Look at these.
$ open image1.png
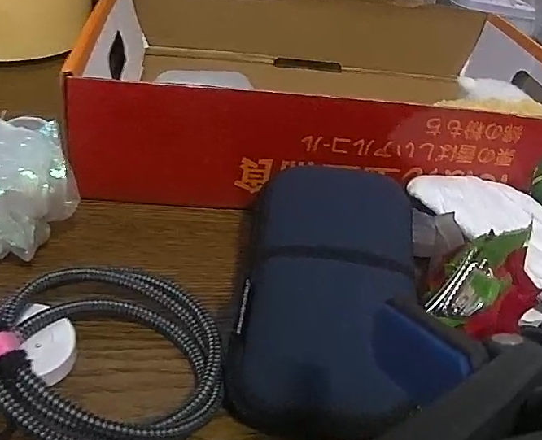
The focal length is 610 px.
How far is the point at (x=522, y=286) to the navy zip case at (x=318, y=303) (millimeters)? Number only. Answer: 87
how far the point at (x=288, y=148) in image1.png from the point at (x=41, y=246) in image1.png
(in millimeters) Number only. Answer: 130
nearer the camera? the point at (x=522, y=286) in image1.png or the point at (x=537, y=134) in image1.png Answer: point at (x=522, y=286) in image1.png
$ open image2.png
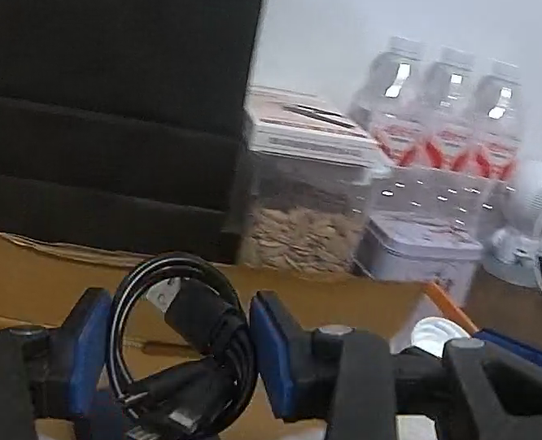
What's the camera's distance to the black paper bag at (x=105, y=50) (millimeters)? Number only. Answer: 432
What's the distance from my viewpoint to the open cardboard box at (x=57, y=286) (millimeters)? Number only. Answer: 365
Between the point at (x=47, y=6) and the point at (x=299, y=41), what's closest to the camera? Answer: point at (x=47, y=6)
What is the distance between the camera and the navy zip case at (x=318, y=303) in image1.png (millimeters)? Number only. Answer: 227
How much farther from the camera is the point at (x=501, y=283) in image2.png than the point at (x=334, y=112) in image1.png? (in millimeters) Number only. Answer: 351
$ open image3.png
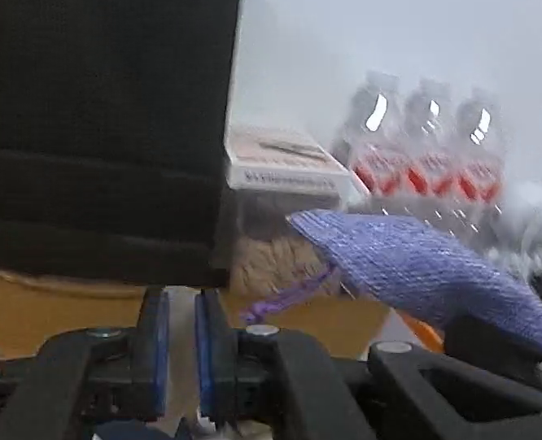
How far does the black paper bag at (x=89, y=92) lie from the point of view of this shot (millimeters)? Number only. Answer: 473
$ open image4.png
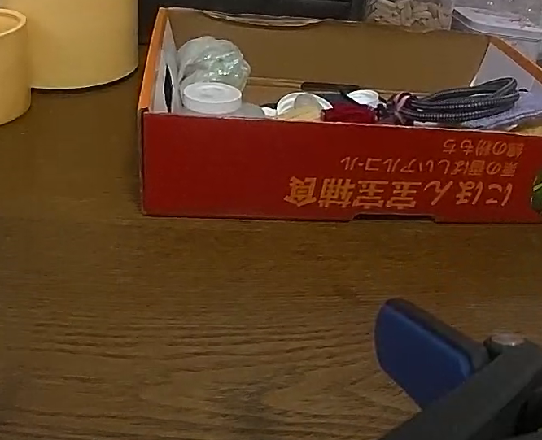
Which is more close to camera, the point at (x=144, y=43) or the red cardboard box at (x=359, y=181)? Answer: red cardboard box at (x=359, y=181)
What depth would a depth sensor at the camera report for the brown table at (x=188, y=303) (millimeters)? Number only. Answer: 308
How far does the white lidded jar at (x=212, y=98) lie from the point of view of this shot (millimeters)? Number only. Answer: 401
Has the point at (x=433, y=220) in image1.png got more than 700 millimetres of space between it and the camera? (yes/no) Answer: No.
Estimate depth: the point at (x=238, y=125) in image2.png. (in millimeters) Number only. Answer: 464
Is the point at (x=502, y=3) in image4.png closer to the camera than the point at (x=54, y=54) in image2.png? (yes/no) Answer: No.
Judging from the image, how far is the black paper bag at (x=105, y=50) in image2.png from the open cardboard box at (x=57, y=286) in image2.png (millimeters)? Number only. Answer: 183
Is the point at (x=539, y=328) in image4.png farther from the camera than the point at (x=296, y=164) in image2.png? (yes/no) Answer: No.
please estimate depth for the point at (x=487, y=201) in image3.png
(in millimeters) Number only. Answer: 636
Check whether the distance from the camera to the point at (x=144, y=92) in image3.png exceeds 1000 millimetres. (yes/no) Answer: No.
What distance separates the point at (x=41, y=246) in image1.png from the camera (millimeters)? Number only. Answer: 275
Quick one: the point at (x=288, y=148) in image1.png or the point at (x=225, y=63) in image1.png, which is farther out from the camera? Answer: point at (x=225, y=63) in image1.png
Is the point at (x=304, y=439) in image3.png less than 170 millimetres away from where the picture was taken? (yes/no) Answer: Yes.
